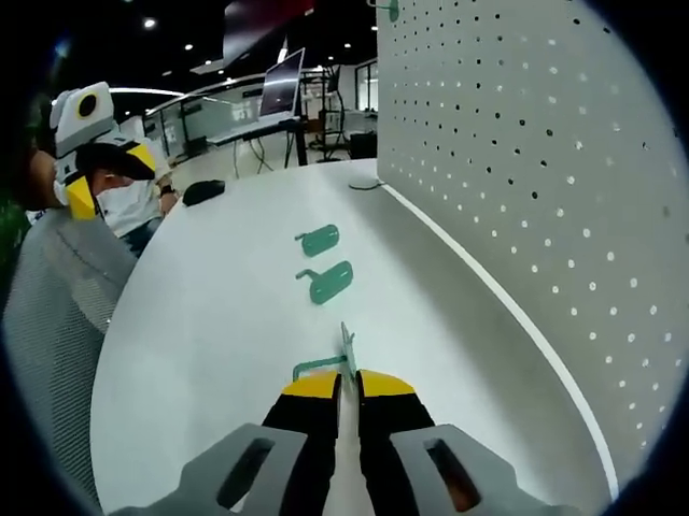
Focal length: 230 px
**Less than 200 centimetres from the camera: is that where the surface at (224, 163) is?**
No

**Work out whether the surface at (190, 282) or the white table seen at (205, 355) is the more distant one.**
The surface at (190, 282)

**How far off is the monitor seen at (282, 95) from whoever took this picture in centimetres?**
56.7 centimetres

